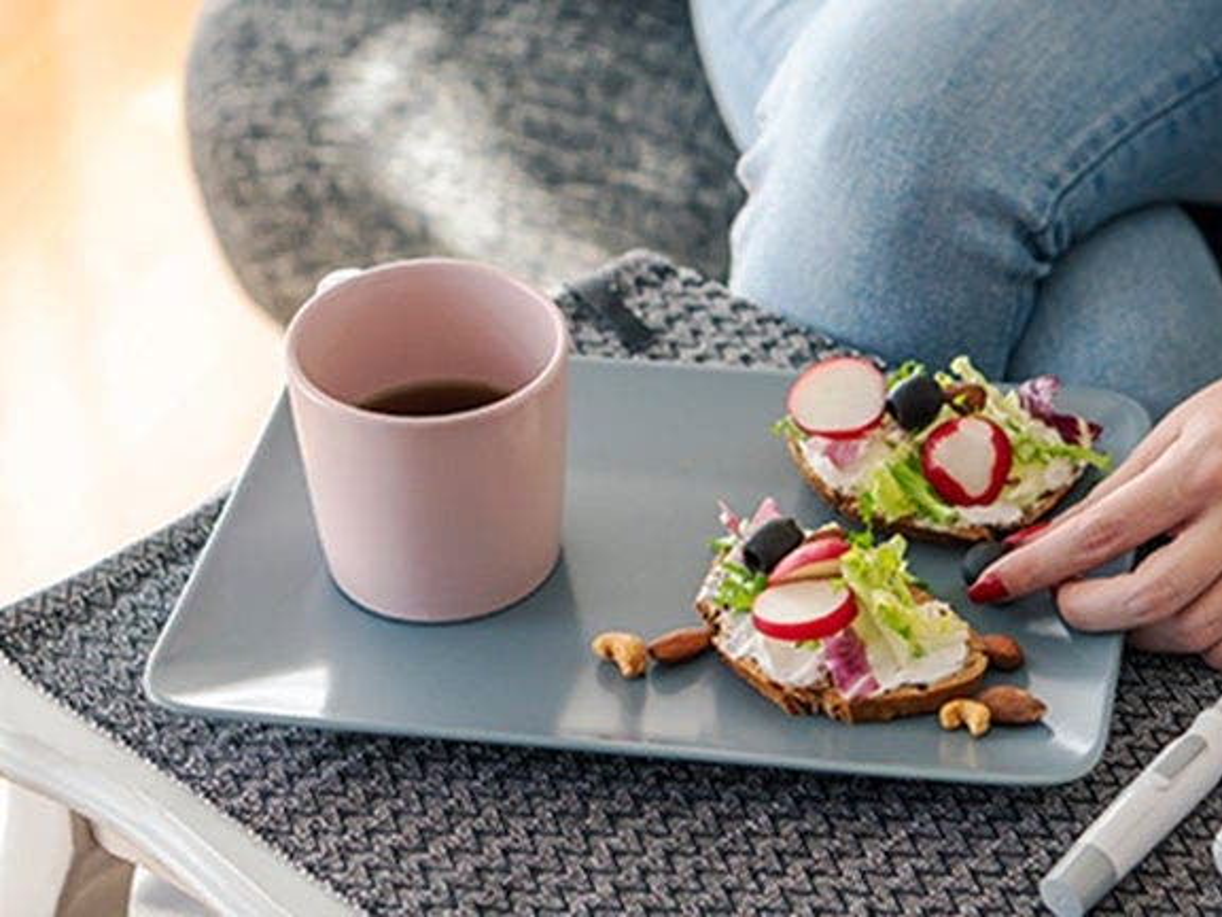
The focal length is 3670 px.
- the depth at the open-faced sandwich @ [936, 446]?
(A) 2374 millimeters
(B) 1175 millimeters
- (B) 1175 millimeters
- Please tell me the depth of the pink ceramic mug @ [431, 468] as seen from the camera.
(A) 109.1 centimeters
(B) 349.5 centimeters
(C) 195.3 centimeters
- (A) 109.1 centimeters
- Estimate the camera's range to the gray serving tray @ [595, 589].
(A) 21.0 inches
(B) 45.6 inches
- (B) 45.6 inches
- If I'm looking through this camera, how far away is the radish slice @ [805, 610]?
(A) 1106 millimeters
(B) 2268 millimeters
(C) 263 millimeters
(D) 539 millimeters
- (A) 1106 millimeters
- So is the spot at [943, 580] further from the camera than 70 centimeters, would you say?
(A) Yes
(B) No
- (A) Yes
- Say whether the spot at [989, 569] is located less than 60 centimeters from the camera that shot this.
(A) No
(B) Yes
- (A) No
